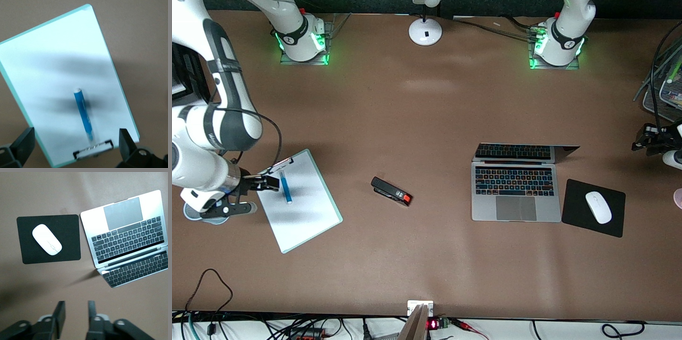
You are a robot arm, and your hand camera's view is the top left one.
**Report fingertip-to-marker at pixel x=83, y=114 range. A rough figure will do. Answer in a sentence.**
The straight-line distance between the gripper tips and the marker at pixel x=83, y=114 is 14 centimetres.

